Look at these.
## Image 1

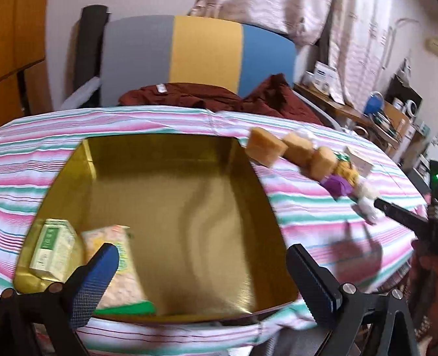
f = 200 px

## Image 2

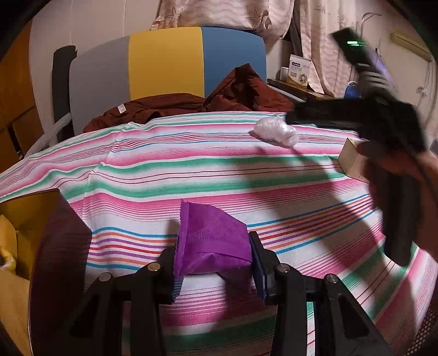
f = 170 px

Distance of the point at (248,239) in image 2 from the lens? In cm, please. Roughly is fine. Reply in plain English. In camera coordinates, the point at (248,239) in image 2 has a depth of 10 centimeters.
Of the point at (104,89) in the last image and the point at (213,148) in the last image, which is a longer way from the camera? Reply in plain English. Of the pair the point at (104,89) in the last image and the point at (213,148) in the last image, the one farther out is the point at (104,89) in the last image.
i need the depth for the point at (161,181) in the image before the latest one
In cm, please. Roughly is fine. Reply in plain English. As far as I can tell, the point at (161,181) in the image before the latest one is 30 centimeters from the camera.
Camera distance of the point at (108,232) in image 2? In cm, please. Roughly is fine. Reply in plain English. The z-distance from the camera to the point at (108,232) in image 2 is 12 centimeters.
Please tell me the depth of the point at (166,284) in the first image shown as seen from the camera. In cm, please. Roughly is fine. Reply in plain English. The distance from the camera to the point at (166,284) in the first image shown is 18 centimeters.
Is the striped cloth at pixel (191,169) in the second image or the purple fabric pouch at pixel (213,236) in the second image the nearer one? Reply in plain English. Depth-wise, of the striped cloth at pixel (191,169) in the second image and the purple fabric pouch at pixel (213,236) in the second image, the nearer is the purple fabric pouch.
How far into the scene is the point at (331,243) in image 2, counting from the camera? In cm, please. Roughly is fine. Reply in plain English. The depth of the point at (331,243) in image 2 is 13 centimeters.
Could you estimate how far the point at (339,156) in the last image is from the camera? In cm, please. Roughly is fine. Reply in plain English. The estimated depth of the point at (339,156) in the last image from the camera is 24 centimeters.
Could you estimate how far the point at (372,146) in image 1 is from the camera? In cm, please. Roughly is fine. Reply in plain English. The range from the camera to the point at (372,146) in image 1 is 73 centimeters.
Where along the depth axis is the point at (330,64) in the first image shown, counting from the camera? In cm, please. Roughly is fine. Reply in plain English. The distance between the lens and the point at (330,64) in the first image shown is 115 centimeters.
